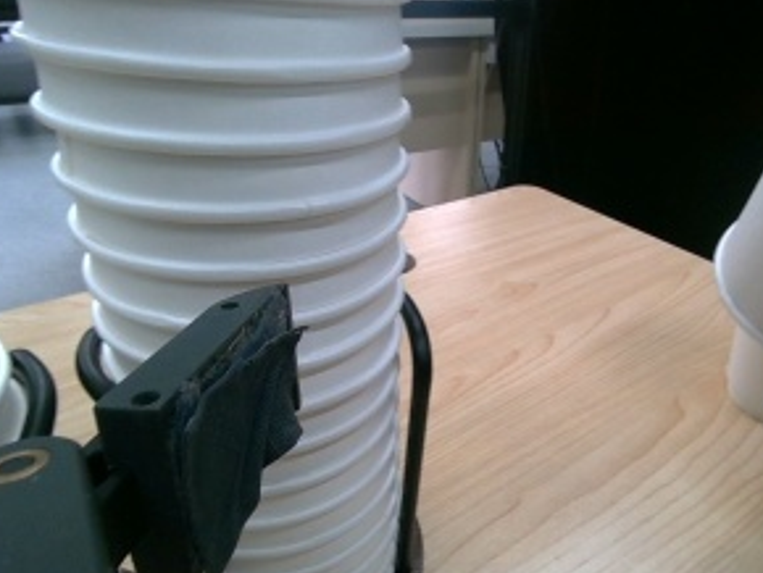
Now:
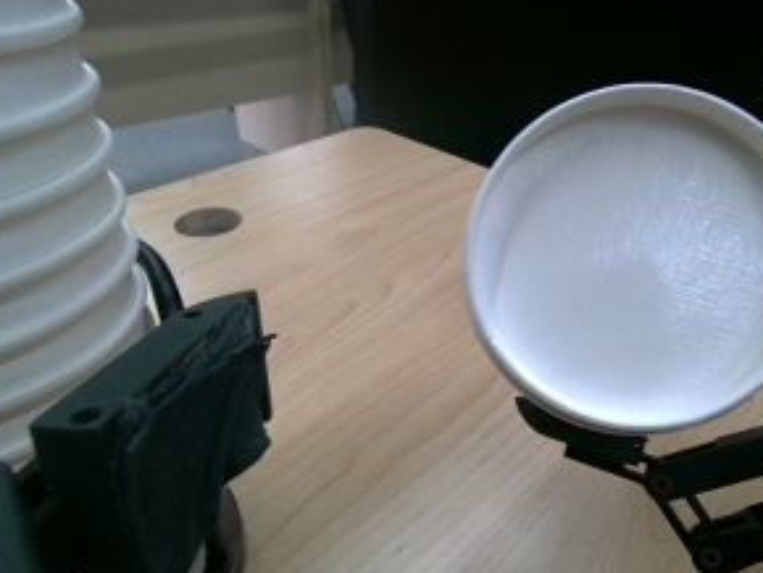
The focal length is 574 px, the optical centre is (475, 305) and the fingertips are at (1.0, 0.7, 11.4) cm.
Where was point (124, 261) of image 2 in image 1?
[391, 311]
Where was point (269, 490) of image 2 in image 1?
[444, 514]
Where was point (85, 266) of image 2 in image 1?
[364, 313]
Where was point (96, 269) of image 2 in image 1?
[370, 316]
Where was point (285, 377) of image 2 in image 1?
[455, 413]
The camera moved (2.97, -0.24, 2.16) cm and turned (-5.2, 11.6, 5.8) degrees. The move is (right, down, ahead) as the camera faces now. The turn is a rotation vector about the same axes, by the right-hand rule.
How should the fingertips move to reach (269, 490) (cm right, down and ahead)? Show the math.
Same point in image 1: (444, 514)
Lens distortion: small
With the camera's turn undone = (444, 514) rotated by (5.2, -11.6, -5.8) degrees = (346, 470)
Disparity in x = 346 - 269 = 77 px
Pixels from centre = 346 - 475 = -129 px
Depth = (focal length × move right - pixels from centre × move ahead) / disparity = (574 × 2.97 - (-129) × 2.16) / 77 = (1704.78 - (-278.64)) / 77 = 1983.42 / 77 = 25.8 cm
Right of the camera = (x - centre x) × depth / focal length = (269 - 475) × 25.8 / 574 = -9.3 cm
Down from the camera = (y - centre y) × depth / focal length = (490 - 305) × 25.8 / 574 = 8.3 cm
Offset = (right, down, depth) - fingertips = (-9.3, 8.3, 25.8) - (1.0, 0.7, 11.4) = (-10.3, 7.6, 14.4) cm
Between the fingers? no
